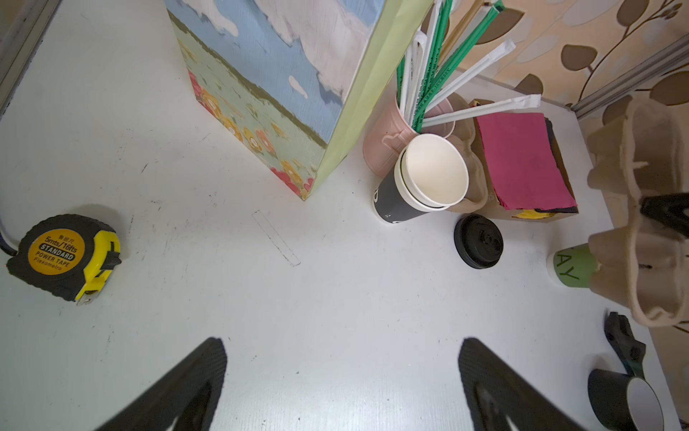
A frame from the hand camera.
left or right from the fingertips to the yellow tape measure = Left
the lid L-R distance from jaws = 0.231 metres right
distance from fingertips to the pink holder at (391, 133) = 0.292 metres
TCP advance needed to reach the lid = 0.290 metres
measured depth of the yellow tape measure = 0.230 metres
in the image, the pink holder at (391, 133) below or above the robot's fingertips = Above
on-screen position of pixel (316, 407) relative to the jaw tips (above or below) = Below
